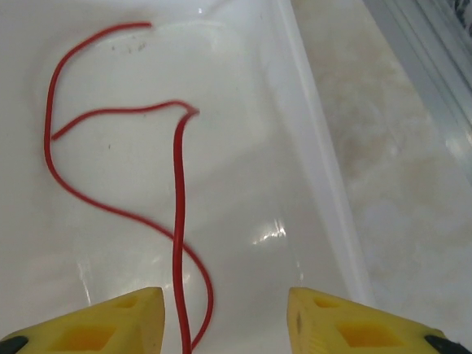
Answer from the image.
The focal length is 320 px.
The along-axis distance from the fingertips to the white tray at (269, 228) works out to 0.092 m.
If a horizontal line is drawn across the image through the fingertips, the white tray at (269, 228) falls above it.
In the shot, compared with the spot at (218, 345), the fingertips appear higher.
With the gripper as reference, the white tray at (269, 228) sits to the right.
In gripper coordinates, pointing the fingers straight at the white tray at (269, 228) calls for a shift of 0.027 m to the right and 0.035 m down.
